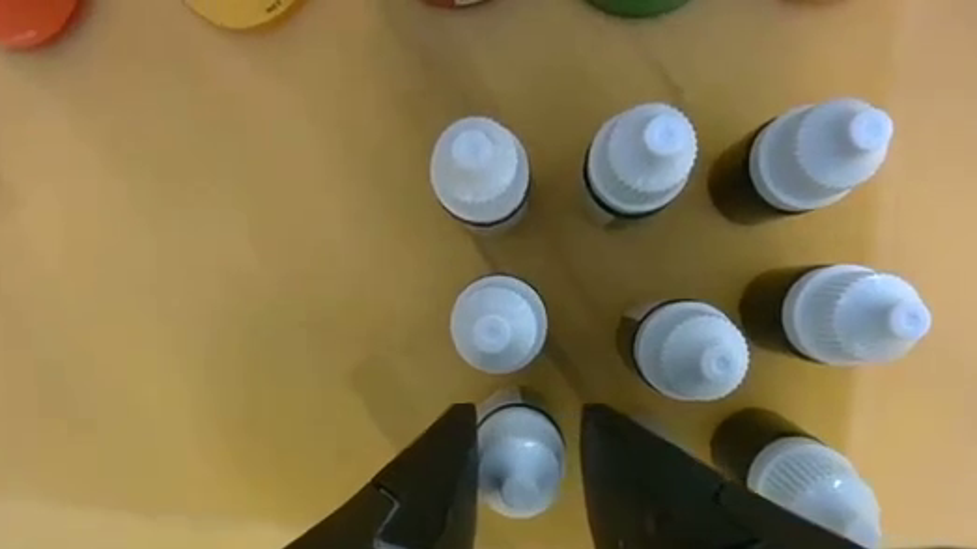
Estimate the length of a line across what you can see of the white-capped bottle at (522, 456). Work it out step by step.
Real size ≈ 2.0 cm
Edge pixels: (522, 404), (522, 518)
Apparent size = 518 − 404 = 114 px
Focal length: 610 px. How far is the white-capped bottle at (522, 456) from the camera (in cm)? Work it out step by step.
Depth = focal length × real size / apparent size = 610 × 2.0 / 114 = 10.7 cm
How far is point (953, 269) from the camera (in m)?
0.134
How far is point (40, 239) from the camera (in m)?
0.151
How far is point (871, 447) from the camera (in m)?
0.139
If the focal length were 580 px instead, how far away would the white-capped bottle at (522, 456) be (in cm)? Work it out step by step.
Depth = focal length × real size / apparent size = 580 × 2.0 / 114 = 10.2 cm
